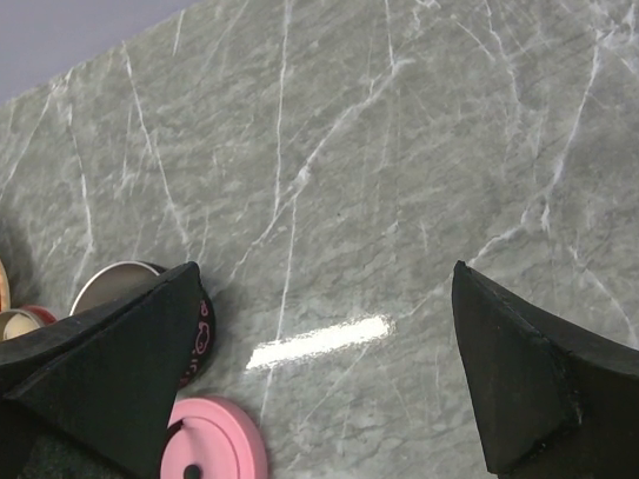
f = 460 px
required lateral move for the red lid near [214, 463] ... left
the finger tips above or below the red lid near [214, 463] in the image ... above
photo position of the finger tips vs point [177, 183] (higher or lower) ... lower
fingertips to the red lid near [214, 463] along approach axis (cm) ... 0.6
